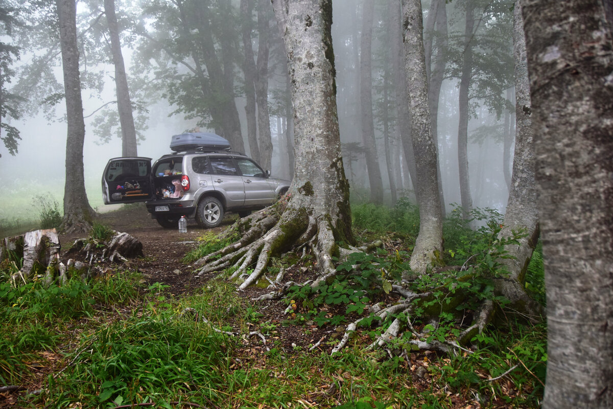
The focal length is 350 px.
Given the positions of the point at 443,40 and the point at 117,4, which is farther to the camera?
the point at 117,4

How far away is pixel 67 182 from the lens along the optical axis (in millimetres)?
9758

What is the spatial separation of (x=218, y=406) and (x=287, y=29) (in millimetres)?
5634

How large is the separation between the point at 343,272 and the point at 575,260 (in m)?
2.97

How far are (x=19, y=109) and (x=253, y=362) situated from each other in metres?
37.1

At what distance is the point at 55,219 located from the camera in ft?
34.4

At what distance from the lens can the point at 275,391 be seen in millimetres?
2523

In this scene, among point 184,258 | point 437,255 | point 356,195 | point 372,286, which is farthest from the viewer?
point 356,195

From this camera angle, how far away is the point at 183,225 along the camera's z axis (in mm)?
9070

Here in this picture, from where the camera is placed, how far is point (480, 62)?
52.4 feet

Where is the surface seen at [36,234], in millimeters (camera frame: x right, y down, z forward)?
(-3376, 373, 4410)

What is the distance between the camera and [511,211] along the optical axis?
13.9ft

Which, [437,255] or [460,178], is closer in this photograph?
[437,255]

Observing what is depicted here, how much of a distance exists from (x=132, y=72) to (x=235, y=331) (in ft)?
111

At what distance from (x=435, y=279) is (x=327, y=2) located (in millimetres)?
4800

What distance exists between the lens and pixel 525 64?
4.47 meters

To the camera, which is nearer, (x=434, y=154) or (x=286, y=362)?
(x=286, y=362)

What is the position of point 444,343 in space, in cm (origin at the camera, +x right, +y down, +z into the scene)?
(114, 115, 291)

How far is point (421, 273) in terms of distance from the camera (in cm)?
453

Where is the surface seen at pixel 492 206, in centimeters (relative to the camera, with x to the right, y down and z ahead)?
(2785, 27, 5300)

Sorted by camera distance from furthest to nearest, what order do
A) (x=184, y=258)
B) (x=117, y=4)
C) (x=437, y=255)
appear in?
(x=117, y=4) > (x=184, y=258) > (x=437, y=255)

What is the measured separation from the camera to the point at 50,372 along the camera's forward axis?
104 inches

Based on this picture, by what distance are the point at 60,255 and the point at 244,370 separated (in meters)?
3.66
